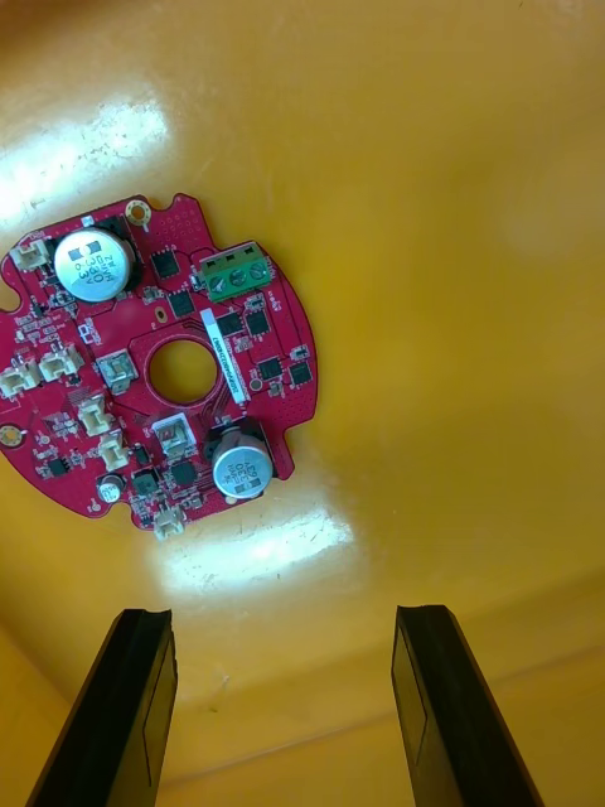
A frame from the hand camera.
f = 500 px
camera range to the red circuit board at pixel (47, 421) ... 13.5 cm.
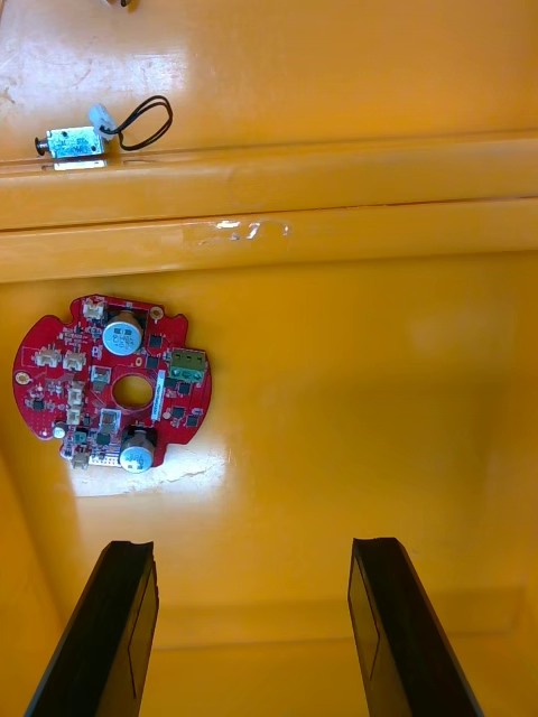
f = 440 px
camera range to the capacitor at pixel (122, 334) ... 18.2 cm.
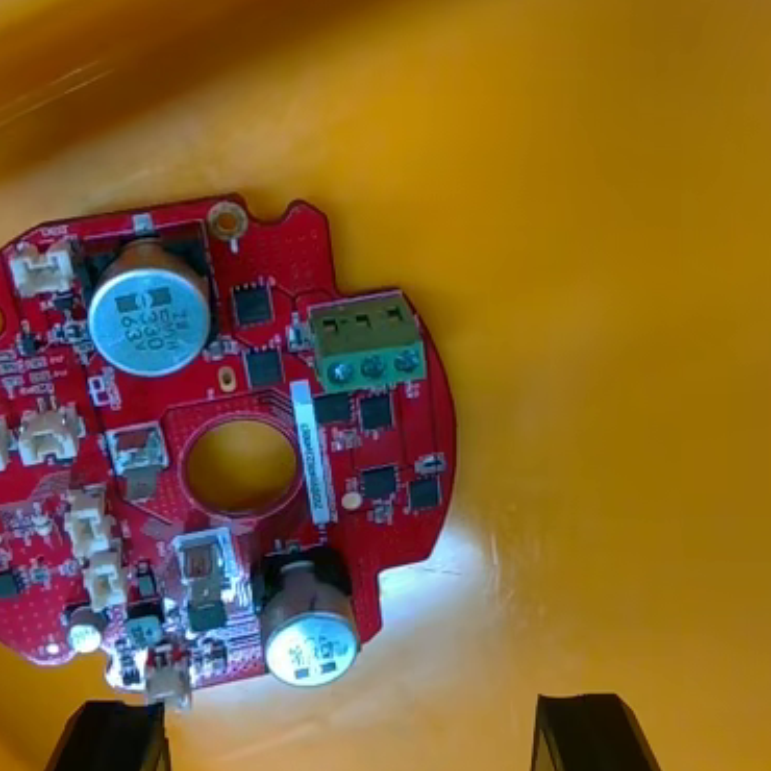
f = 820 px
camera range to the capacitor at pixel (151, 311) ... 10.9 cm.
